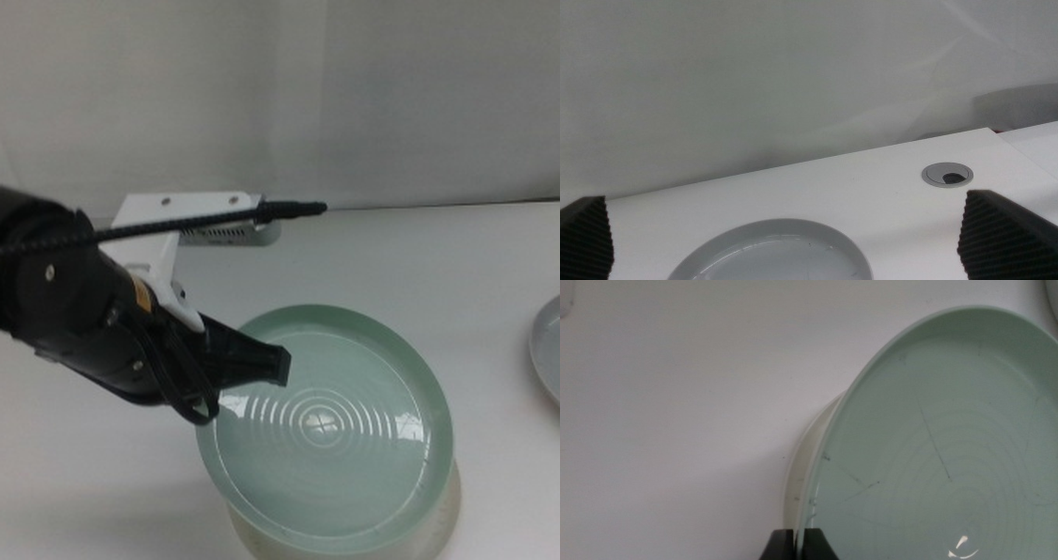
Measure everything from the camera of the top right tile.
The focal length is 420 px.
**Question:** How much up-down offset separates the grey bowl at <772, 257> from the TCP's approach line in the tool frame? Spell it out.
**Answer:** twenty-one centimetres down

**Question:** How far forward until the jaws are level with the grey bowl at <772, 257>? Spell it out.
**Answer:** twenty-four centimetres

